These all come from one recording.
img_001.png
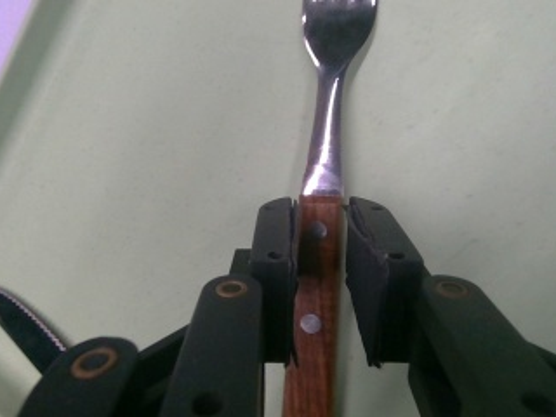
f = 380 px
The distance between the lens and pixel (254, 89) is 13.1 centimeters.
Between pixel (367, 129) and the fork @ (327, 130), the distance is 1.3 centimeters.
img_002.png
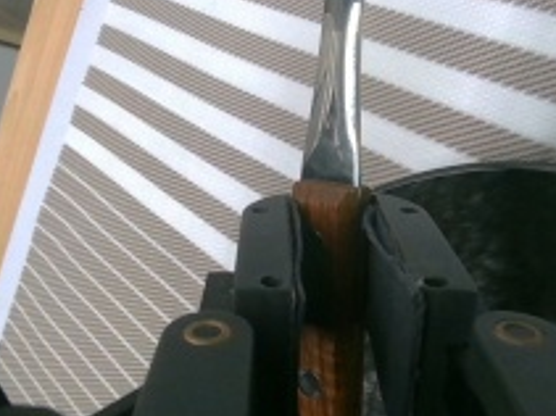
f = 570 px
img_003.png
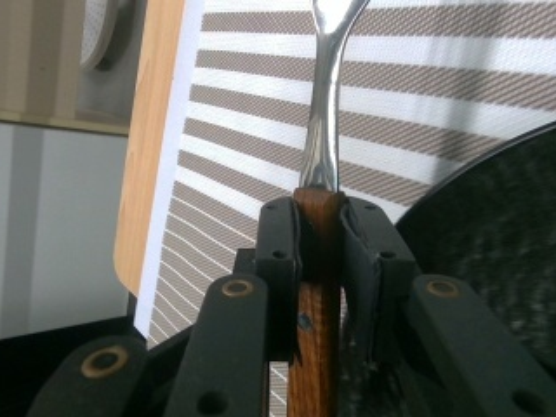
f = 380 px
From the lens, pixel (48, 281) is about 120.4 centimeters away.
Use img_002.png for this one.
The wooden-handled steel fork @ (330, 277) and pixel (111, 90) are 22.5 centimeters apart.
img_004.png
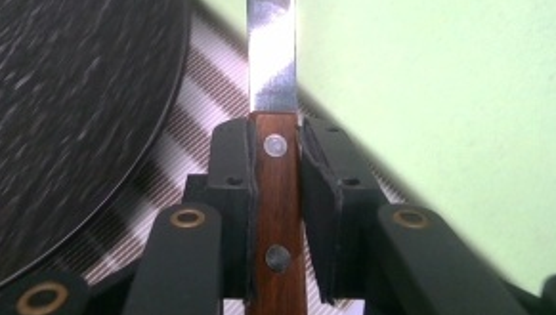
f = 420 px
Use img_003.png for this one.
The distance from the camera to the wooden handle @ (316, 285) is 9.5 centimeters.
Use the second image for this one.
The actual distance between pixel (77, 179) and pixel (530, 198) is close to 23.2 centimeters.
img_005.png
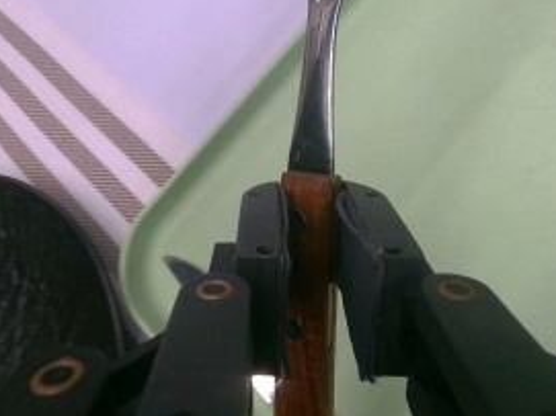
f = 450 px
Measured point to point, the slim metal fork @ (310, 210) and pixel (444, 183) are 10.4 centimeters apart.
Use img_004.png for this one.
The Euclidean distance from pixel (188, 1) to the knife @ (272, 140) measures 8.5 centimeters.
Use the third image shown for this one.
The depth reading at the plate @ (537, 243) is 11.3 centimeters.
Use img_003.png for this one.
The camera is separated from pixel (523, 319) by 11.8 centimeters.
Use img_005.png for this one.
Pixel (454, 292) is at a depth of 7.1 centimeters.
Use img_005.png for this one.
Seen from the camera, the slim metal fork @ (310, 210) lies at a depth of 9.7 centimeters.
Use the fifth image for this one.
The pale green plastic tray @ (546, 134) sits 17.6 centimeters from the camera.
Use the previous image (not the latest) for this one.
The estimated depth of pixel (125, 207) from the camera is 14.8 centimeters.
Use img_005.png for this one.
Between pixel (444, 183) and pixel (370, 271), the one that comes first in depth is pixel (370, 271).
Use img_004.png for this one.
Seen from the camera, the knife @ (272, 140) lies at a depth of 9.6 centimeters.
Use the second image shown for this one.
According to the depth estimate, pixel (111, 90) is 28.7 centimeters from the camera.
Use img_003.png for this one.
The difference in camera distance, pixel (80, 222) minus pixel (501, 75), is 110.0 centimeters.
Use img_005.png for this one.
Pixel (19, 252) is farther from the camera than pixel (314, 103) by 10.4 centimeters.
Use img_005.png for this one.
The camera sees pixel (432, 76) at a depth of 19.2 centimeters.
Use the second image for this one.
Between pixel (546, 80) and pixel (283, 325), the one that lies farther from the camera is pixel (546, 80).
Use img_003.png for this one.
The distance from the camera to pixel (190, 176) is 25.8 centimeters.
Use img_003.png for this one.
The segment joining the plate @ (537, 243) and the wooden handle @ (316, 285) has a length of 7.1 centimeters.
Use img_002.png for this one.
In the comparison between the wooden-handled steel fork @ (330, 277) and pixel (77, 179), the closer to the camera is the wooden-handled steel fork @ (330, 277).
